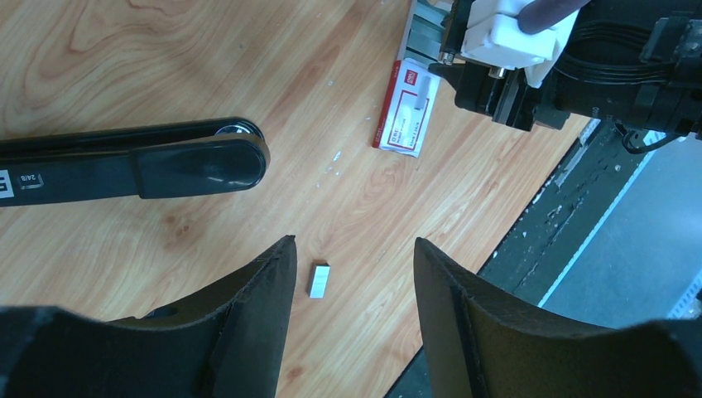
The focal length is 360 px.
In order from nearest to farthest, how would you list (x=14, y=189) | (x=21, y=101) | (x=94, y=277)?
(x=14, y=189)
(x=21, y=101)
(x=94, y=277)

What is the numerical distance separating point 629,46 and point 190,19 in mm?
226

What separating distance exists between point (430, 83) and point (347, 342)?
0.795 feet

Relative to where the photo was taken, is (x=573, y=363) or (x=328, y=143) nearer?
(x=573, y=363)

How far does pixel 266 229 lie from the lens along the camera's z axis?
271 millimetres

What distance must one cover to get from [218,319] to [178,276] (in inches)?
8.44

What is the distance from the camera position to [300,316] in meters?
0.307

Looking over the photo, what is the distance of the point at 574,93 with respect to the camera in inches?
6.46

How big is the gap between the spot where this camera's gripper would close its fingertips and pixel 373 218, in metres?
0.160

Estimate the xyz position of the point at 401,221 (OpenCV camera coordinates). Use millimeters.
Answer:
(39, 17, 322)

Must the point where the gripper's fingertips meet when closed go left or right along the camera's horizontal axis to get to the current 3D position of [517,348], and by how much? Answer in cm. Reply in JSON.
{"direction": "right", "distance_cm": 2.6}

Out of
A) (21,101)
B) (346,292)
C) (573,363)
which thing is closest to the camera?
(573,363)

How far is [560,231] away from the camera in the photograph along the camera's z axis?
417 millimetres

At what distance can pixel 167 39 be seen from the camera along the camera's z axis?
0.689 feet

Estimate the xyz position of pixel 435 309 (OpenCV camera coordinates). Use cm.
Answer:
(2.3, 3.2, 10.8)

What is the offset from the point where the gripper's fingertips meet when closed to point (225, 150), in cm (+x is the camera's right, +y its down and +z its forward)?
(-6.4, -4.3, 2.8)

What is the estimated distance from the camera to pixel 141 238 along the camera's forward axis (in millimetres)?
236

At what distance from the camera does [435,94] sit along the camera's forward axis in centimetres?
28.5

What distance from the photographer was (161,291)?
0.824 ft

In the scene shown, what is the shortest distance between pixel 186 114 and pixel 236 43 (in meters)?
0.055

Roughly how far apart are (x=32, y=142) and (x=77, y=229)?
5.6cm

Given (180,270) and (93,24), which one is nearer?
(93,24)

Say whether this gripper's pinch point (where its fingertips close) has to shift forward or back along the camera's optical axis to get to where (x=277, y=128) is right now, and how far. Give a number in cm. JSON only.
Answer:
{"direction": "forward", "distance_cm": 10.3}

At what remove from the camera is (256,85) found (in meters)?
0.238

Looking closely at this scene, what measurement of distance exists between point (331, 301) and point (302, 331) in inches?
1.41

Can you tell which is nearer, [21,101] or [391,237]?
[21,101]

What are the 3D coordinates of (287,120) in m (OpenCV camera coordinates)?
(-0.049, -0.058, 0.254)
